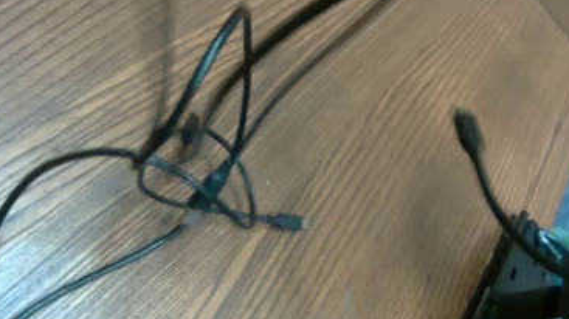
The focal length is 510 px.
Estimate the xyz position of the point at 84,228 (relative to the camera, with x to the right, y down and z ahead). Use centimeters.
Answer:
(-13.4, 4.6, 33.6)

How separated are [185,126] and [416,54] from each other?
1.018ft

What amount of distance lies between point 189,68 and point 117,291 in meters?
0.19

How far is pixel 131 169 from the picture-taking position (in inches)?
14.49

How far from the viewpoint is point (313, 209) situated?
0.43 meters

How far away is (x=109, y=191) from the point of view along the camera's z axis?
0.35 m

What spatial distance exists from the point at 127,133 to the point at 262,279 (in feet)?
0.49

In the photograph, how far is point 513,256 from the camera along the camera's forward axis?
1.636 ft

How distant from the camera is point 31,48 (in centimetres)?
36.7

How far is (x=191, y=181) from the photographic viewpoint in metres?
0.38

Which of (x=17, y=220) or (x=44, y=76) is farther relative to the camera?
(x=44, y=76)

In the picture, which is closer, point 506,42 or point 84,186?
point 84,186

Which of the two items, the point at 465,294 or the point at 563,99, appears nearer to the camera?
the point at 465,294

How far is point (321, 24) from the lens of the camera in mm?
528

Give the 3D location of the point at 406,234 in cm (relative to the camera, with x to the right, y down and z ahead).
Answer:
(11.7, 7.2, 47.8)

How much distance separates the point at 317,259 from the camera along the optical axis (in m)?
0.42

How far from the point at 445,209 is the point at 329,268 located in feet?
0.55
